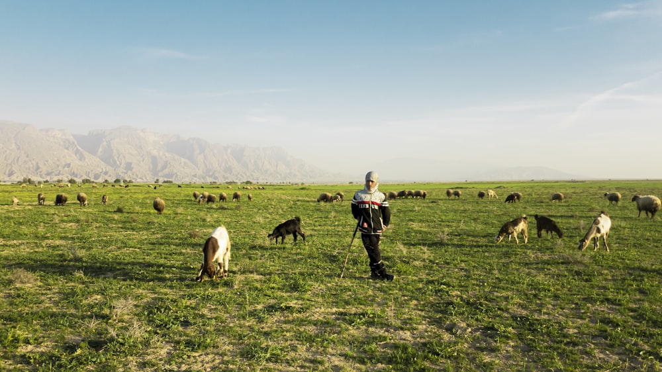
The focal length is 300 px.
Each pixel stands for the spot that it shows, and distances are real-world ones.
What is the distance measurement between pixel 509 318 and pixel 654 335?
2524 millimetres

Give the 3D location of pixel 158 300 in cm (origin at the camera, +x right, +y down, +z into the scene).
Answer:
(-445, 295, 787)

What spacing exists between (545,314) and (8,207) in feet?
141

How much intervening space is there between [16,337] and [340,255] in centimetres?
939

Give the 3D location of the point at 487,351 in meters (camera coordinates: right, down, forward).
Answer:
(2.90, 3.06, 5.64)

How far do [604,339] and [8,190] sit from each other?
82.6 metres

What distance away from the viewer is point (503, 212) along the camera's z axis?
28188 mm

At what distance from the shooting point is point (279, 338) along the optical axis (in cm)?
597

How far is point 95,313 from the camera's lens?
6945 millimetres

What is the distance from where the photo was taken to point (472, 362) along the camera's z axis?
528 centimetres

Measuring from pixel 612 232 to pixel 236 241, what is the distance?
21152 mm

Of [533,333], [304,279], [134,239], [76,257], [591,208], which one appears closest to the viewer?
[533,333]

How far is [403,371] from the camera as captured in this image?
16.4ft

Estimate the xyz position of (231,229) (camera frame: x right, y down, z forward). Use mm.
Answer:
(-6257, 2723, 19141)

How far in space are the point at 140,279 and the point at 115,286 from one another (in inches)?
29.0

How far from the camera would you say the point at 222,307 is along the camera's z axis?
743 centimetres

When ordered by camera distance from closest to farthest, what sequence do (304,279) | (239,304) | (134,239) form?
(239,304) < (304,279) < (134,239)

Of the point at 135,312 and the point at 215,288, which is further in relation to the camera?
the point at 215,288

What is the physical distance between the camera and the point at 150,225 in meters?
20.3

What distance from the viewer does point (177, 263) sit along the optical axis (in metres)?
11.2

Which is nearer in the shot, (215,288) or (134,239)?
(215,288)

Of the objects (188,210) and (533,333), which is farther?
(188,210)

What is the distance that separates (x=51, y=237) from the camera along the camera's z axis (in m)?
15.5
